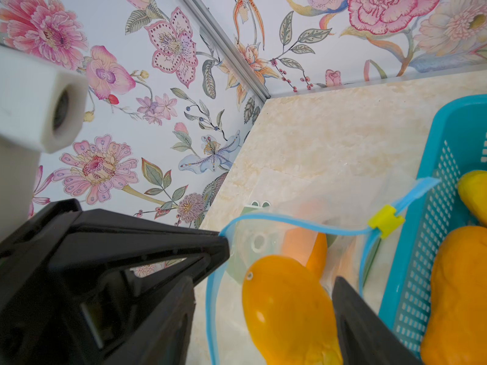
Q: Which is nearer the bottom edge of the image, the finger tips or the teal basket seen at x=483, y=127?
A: the finger tips
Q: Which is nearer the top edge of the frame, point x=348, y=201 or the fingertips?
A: point x=348, y=201
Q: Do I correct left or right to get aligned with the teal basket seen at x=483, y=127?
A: right
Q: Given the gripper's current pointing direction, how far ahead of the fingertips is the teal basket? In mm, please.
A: 189
